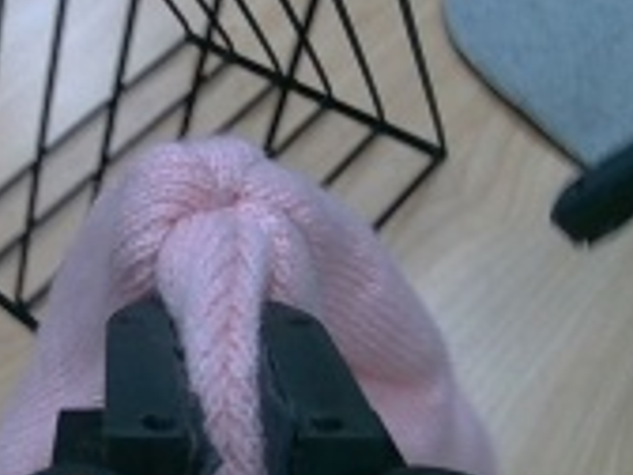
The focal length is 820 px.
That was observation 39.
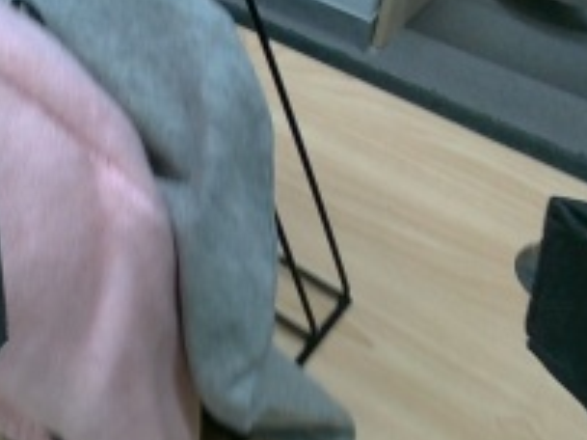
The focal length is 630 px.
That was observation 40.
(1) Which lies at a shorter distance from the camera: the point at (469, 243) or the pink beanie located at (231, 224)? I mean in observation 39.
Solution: pink beanie located at (231, 224)
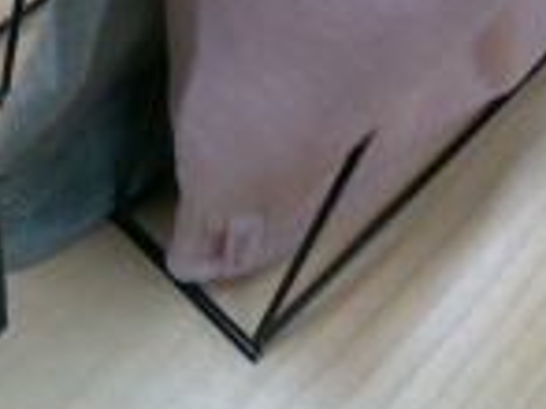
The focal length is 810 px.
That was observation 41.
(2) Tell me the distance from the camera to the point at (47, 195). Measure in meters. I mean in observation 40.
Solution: 0.152
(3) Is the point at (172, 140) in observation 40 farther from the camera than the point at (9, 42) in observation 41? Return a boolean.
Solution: false
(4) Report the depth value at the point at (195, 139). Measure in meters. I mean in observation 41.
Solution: 0.197
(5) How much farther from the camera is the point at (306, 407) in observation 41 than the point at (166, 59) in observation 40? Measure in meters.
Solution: 0.065
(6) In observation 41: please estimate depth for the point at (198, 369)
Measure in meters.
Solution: 0.248
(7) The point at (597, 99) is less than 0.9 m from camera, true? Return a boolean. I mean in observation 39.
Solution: true
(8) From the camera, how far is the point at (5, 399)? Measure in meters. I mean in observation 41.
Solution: 0.242
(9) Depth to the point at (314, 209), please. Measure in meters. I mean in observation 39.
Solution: 0.133
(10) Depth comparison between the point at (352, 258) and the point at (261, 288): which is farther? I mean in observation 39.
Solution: point at (352, 258)
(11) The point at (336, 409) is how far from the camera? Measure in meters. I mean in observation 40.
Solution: 0.264
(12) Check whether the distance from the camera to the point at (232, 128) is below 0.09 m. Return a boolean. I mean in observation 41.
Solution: false
